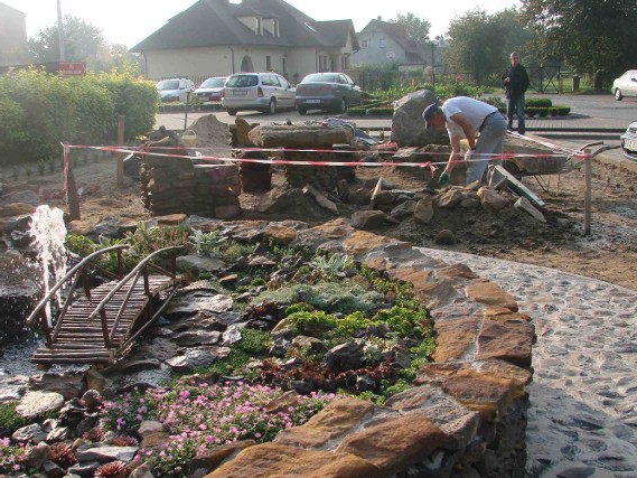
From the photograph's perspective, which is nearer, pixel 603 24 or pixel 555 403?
pixel 555 403

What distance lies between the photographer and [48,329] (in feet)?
14.6

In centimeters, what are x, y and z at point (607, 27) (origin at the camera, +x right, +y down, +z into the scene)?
(1611, -1181, 4430)

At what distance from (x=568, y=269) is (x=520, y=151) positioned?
5519 mm

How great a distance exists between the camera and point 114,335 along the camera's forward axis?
4532 millimetres

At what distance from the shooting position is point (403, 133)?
48.5 feet

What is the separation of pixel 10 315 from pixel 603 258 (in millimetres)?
5698

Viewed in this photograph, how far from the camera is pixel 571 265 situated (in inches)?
307

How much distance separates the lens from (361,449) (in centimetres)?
294

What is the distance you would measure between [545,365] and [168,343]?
2360 mm

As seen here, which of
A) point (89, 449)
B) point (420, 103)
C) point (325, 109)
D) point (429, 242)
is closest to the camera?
point (89, 449)

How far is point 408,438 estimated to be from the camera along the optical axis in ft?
9.86

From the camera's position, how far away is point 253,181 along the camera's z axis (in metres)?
12.0

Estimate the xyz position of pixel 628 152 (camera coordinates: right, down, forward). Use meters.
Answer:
(5.52, -1.53, 14.13)

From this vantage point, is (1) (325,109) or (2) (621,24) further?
(2) (621,24)

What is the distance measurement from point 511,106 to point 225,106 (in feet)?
46.5

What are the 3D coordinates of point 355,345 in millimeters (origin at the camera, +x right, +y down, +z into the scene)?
(195, 563, 4180)

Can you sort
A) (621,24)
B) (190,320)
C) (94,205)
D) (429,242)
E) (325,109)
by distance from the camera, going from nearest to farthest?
(190,320) → (429,242) → (94,205) → (325,109) → (621,24)

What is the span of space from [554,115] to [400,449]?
24513 millimetres

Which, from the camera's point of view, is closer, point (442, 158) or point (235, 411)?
point (235, 411)

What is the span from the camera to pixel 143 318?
513 centimetres

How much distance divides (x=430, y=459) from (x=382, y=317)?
6.00 ft

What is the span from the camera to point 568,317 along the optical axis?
5918 millimetres
